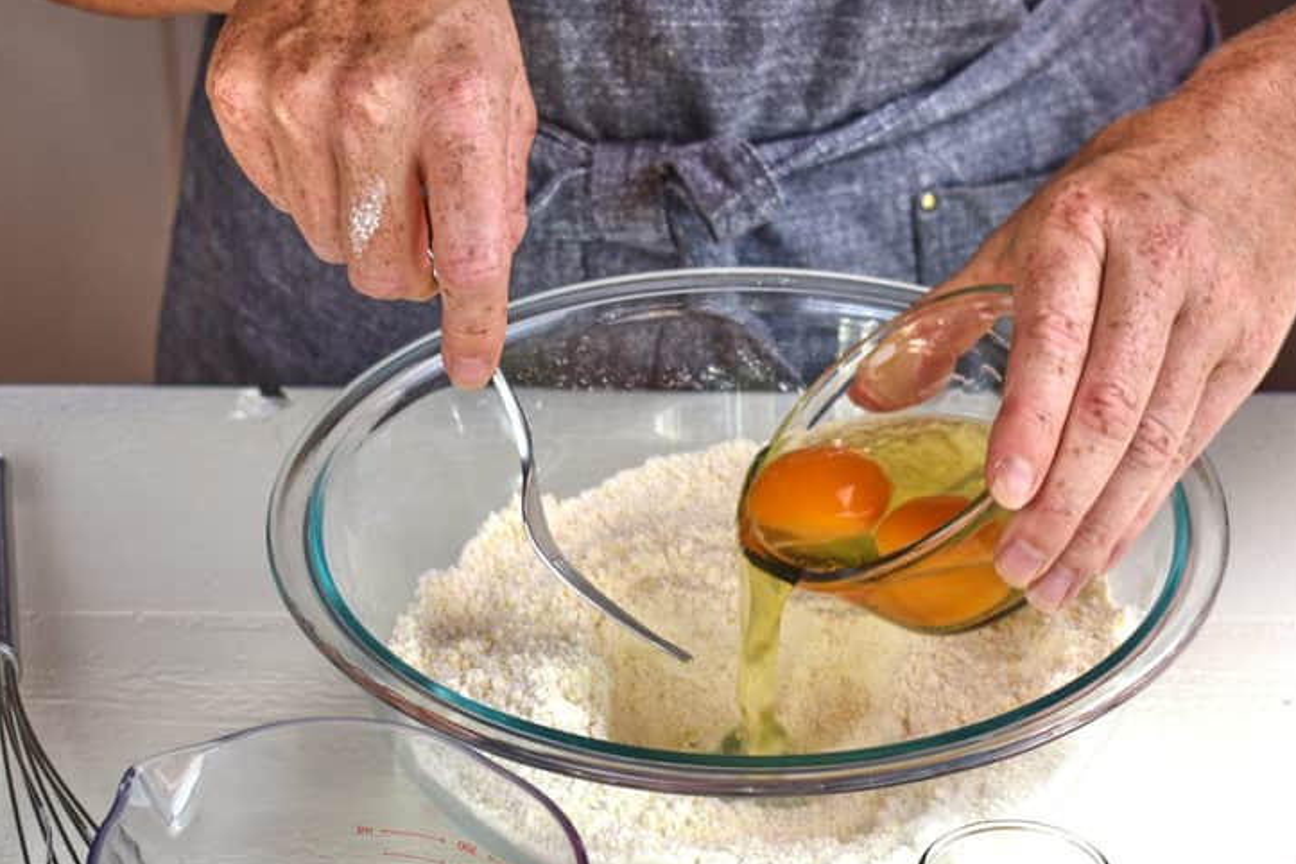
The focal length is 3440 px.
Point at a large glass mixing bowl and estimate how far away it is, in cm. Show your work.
Pixel: (604, 425)
Edges: (294, 445), (1140, 691)
Apparent span = √((1140 − 294)² + (691 − 445)²) = 881 px
Real span ≈ 27.0 cm
Depth = focal length × real span / apparent span = 3440 × 27.0 / 881 = 105.4 cm
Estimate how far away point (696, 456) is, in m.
1.11
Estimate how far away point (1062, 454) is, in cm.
93.9
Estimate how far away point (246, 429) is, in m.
1.22
